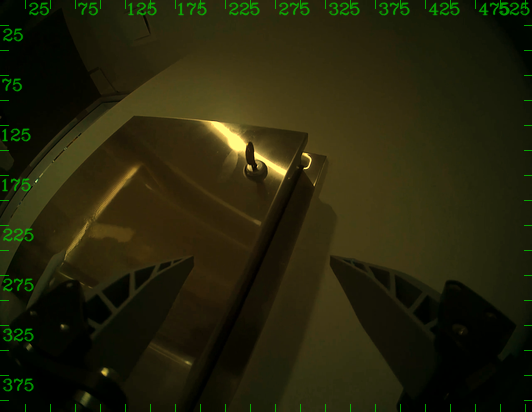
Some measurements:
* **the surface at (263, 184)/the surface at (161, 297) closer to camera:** surface at (161, 297)
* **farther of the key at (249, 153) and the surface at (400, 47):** surface at (400, 47)
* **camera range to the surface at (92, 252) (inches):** 6.7
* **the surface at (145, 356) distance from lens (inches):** 4.5
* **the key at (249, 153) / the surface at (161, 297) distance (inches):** 5.3
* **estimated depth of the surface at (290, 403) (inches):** 5.1
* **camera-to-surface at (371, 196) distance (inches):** 9.0
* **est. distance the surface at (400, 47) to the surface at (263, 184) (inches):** 28.2
